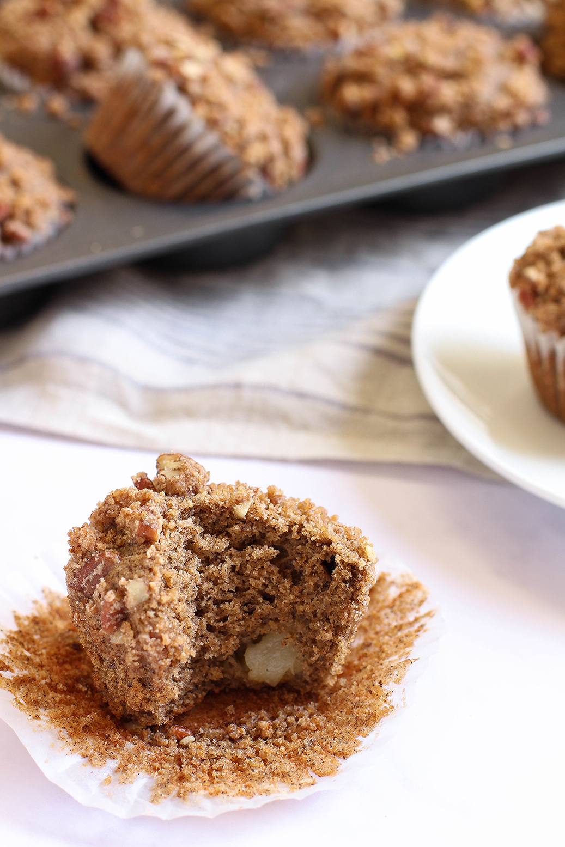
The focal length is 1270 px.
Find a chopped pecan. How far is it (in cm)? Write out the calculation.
Location: (180, 474)
Opposite edges: (157, 469), (207, 481)
Size in the image = √((207 - 157)² + (481 - 469)²) = 51 px
Physical size ≈ 1.0 cm
Depth = focal length × physical size / size in the image = 1270 × 1.0 / 51 = 24.9 cm
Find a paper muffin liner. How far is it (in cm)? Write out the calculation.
Location: (164, 142)
Opposite edges: (103, 100), (257, 198)
Size in the image = √((257 - 103)² + (198 - 100)²) = 183 px
Physical size ≈ 5.6 cm
Depth = focal length × physical size / size in the image = 1270 × 5.6 / 183 = 38.9 cm
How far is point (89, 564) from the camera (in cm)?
25.1
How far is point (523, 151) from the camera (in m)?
0.42
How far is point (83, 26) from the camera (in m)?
0.46
